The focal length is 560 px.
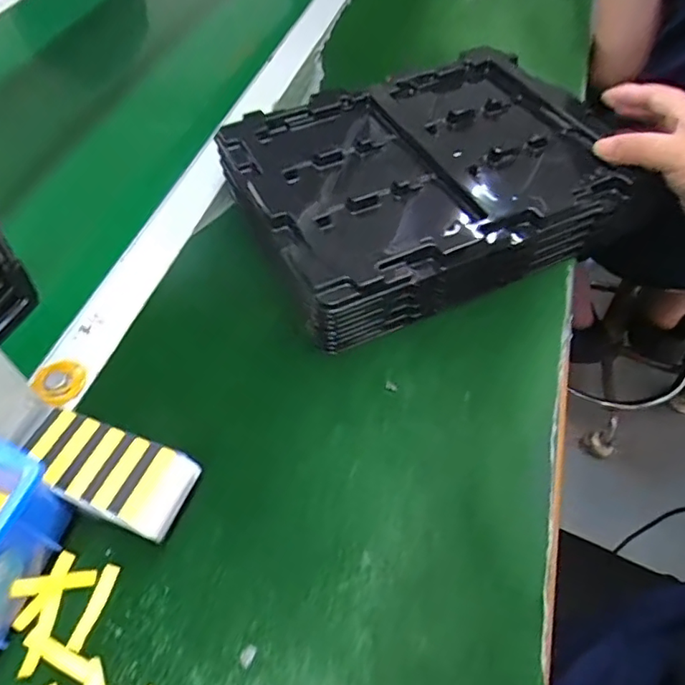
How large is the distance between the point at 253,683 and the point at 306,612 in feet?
0.125

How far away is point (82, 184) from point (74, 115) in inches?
9.47

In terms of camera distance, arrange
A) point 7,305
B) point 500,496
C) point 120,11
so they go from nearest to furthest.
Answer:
point 500,496 → point 7,305 → point 120,11

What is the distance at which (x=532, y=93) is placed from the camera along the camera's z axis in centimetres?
44.6

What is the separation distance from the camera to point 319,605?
27.7 cm

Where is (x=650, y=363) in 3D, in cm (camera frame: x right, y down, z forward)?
(56.9, 3.9, 103.1)

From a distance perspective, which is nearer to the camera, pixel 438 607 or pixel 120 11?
pixel 438 607

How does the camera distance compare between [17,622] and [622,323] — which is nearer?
[17,622]

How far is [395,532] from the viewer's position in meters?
0.297

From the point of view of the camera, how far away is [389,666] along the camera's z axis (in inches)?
10.20

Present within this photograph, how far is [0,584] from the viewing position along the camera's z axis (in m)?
0.257

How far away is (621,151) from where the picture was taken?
0.382m

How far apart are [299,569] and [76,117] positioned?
1.695 m

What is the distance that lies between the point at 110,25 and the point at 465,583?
1587mm

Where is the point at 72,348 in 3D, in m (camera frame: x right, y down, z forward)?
(-0.186, 0.004, 0.383)

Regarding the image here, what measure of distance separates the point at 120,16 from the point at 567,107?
1359 mm

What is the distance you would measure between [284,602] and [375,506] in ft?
0.221

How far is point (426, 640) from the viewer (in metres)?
0.265

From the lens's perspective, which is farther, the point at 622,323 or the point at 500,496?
the point at 622,323

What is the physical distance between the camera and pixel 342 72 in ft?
1.816

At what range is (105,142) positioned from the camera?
169.2 cm

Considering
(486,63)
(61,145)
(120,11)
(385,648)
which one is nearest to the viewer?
(385,648)

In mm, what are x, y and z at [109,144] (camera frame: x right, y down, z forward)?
(-710, -605, 1702)
